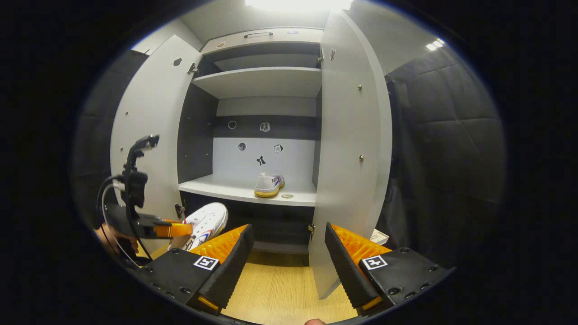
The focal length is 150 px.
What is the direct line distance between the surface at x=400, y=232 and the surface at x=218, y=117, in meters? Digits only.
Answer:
1.33
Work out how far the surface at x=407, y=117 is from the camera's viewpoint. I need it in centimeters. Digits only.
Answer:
63
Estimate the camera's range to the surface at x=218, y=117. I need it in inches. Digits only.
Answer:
24
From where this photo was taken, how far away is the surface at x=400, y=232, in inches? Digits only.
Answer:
25
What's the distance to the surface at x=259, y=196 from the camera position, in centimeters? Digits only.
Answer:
39
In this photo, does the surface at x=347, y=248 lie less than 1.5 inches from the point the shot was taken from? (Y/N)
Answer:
N
